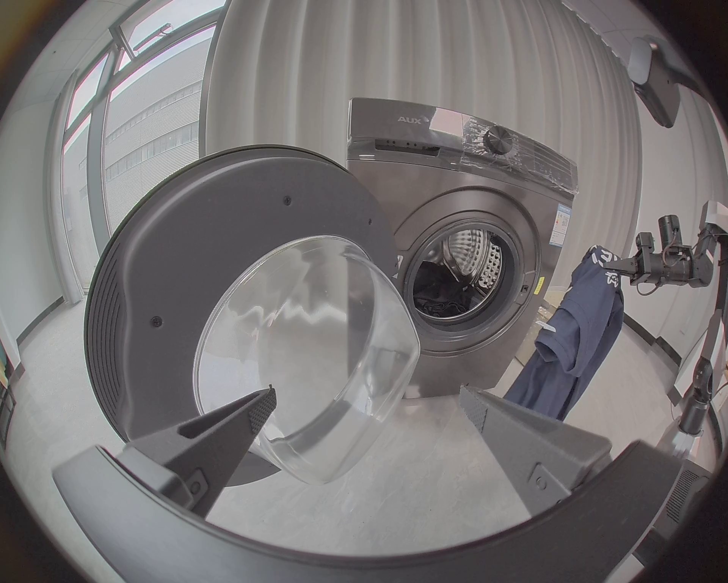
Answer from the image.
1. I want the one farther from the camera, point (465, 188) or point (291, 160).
Point (465, 188).
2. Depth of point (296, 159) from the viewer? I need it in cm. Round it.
About 14 cm.
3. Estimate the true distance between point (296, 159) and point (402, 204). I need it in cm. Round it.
About 26 cm.
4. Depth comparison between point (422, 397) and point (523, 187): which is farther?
Point (422, 397).
